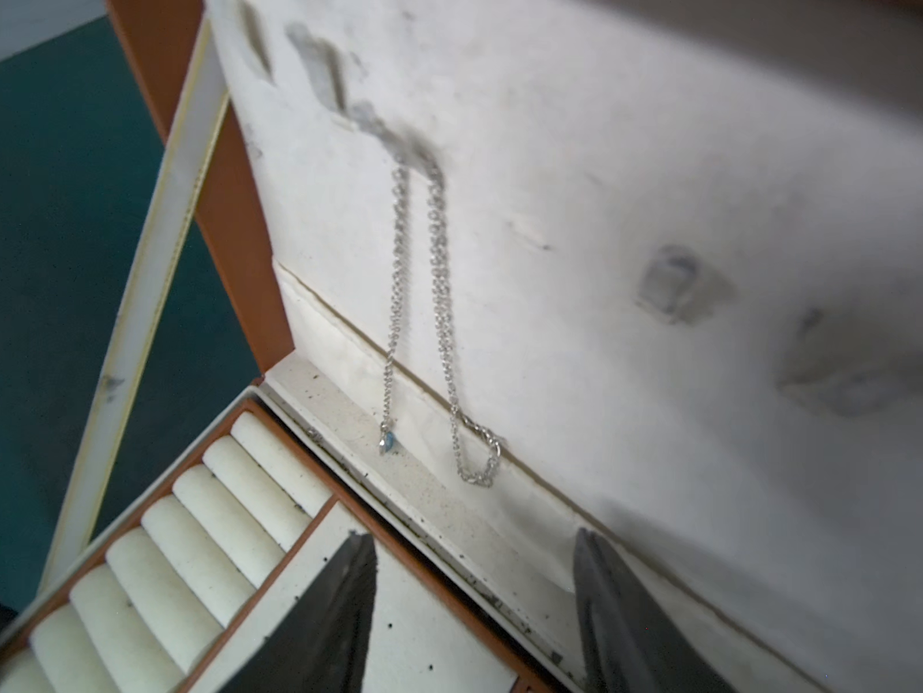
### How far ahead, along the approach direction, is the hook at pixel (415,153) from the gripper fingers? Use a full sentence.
The forward distance from the fingertips along the approach axis to the hook at pixel (415,153) is 24mm.

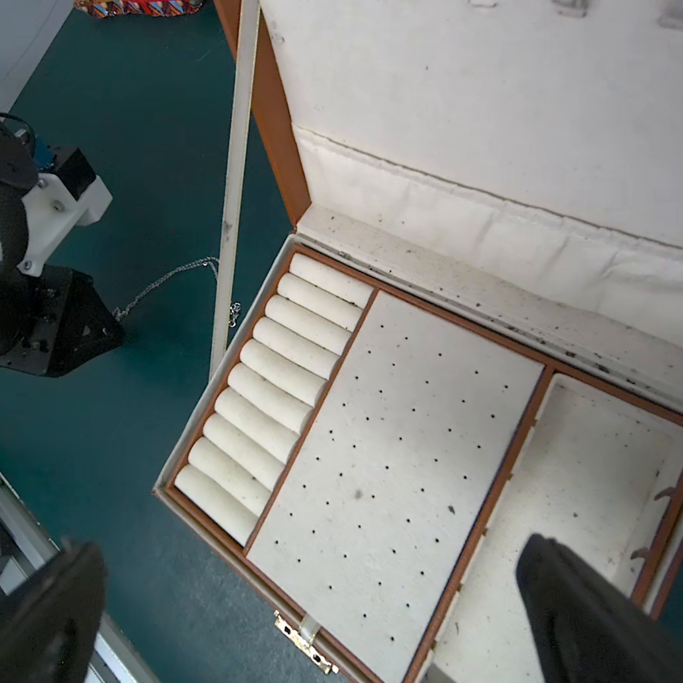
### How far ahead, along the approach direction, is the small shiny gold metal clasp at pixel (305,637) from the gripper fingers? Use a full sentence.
The forward distance from the fingertips along the approach axis to the small shiny gold metal clasp at pixel (305,637) is 59mm.

